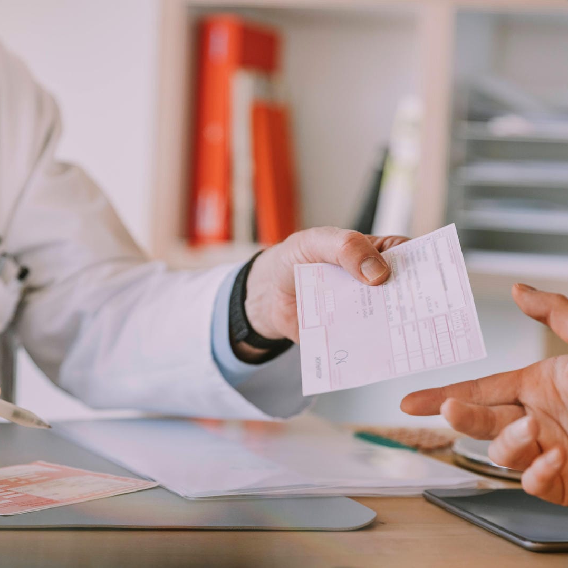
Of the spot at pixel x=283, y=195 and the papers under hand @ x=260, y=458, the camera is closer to the papers under hand @ x=260, y=458.
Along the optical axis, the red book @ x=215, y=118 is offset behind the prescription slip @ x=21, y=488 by 0.966 m.
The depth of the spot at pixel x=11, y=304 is 1.187 m.
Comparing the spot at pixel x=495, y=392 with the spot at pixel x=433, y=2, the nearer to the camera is the spot at pixel x=495, y=392.
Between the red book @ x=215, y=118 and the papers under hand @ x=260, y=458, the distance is 0.928 m.
